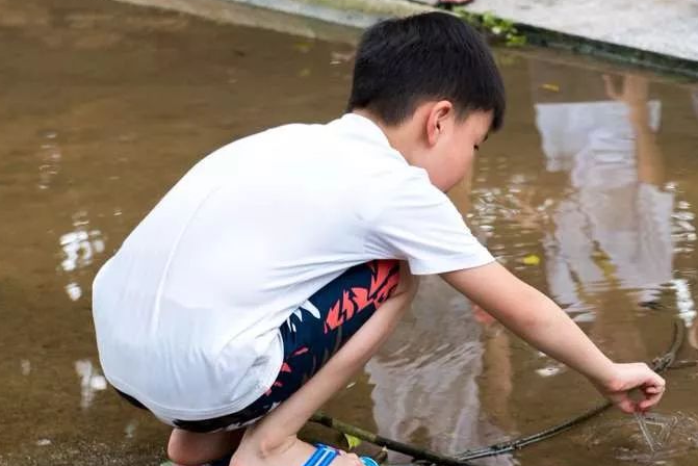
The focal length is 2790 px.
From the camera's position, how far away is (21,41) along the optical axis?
1031 cm

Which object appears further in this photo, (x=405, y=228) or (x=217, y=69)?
(x=217, y=69)

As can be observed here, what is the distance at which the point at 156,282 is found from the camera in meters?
4.69

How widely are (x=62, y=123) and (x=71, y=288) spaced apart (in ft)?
7.04

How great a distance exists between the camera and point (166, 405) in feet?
15.6

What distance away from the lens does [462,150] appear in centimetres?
497

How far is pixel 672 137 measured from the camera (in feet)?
27.3

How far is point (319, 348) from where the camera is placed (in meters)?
4.79

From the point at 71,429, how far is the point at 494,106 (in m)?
1.15

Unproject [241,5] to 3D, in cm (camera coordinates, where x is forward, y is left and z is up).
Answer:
(1119, 43, 91)

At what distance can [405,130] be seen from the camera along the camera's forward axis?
487 cm

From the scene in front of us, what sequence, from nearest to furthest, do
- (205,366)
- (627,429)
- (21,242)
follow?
(205,366), (627,429), (21,242)

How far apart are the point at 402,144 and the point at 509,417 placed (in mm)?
882

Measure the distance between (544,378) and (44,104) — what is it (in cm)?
353

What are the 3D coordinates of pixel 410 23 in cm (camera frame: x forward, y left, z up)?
(495, -11, 37)

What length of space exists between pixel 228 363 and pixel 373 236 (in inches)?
13.1

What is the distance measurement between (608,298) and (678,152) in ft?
5.53

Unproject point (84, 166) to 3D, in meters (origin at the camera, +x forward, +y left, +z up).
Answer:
(8.02, 0.76, 0.19)

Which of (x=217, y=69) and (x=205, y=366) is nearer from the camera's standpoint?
(x=205, y=366)

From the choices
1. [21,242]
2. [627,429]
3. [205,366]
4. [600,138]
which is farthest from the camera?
[600,138]

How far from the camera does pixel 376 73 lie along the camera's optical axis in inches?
192

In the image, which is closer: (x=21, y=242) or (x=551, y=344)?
(x=551, y=344)

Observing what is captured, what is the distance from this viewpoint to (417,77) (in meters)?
4.84
